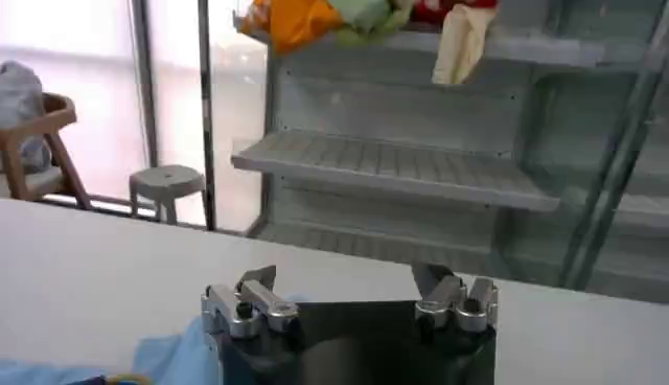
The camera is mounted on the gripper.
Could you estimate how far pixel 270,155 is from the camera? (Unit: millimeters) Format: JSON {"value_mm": 1027}
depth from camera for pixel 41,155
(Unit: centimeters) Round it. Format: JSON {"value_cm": 134}
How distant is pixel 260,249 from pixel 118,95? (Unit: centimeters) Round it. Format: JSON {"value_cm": 169}
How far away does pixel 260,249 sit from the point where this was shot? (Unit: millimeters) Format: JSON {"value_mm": 428}
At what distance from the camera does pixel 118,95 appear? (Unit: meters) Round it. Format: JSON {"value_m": 1.68}
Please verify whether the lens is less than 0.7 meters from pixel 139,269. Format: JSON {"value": true}
